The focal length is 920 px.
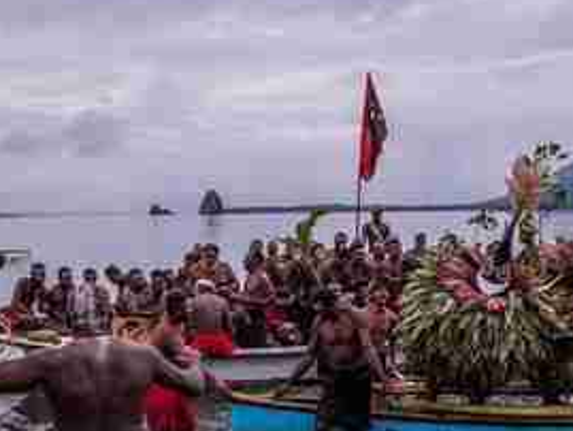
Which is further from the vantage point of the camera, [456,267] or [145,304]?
[145,304]

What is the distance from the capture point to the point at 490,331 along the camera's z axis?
34.0 ft

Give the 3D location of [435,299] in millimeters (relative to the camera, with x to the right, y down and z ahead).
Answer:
(1732, 985, 10686)

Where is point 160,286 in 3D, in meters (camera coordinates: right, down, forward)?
(-2.20, 1.25, 15.92)

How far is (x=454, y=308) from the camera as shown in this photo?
34.5 feet

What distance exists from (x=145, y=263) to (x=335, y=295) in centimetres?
5480

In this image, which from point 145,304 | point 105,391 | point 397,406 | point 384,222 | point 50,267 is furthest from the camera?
point 50,267

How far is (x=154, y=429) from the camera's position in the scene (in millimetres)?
9443

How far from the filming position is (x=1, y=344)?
16100 mm

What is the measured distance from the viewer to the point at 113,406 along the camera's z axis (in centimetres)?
431

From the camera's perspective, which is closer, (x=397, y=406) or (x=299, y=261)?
(x=397, y=406)

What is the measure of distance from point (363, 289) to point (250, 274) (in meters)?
2.70

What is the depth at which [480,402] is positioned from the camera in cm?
1071

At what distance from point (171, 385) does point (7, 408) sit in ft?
32.0

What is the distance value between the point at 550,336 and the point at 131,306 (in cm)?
737

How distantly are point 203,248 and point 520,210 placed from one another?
8206 mm

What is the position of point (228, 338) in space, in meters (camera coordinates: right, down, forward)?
(-0.89, 1.90, 14.09)

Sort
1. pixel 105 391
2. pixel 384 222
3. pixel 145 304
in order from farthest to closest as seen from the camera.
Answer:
pixel 384 222 → pixel 145 304 → pixel 105 391

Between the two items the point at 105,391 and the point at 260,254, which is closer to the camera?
the point at 105,391

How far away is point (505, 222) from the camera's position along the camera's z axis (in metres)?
10.9

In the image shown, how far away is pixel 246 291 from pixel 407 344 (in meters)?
5.90

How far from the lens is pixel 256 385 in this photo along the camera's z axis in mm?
14307

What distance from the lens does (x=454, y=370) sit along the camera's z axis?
10537 millimetres
